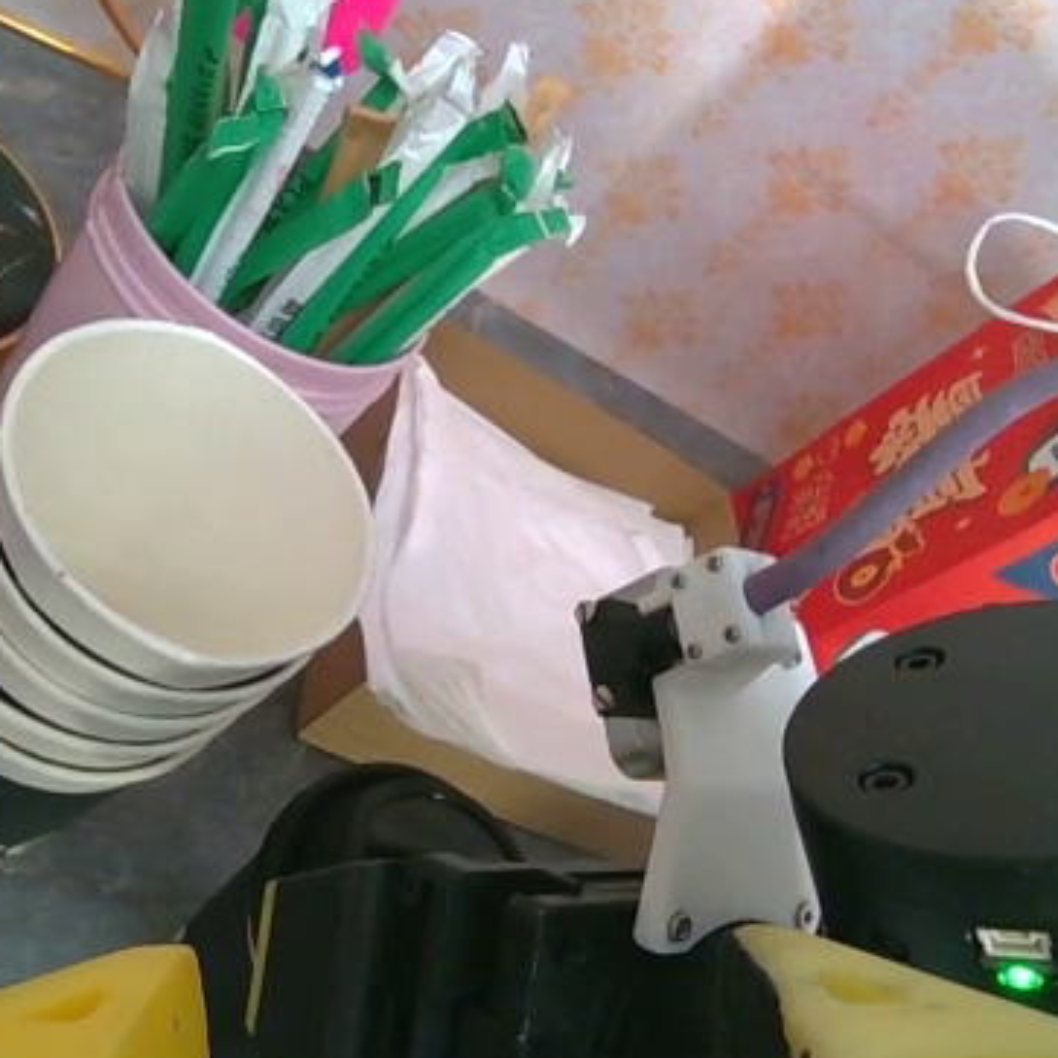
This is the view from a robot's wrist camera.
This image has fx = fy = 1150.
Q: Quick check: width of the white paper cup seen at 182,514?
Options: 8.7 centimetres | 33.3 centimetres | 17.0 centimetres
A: 8.7 centimetres
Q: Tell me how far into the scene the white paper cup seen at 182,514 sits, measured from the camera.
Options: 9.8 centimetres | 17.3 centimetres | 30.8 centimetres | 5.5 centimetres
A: 30.8 centimetres
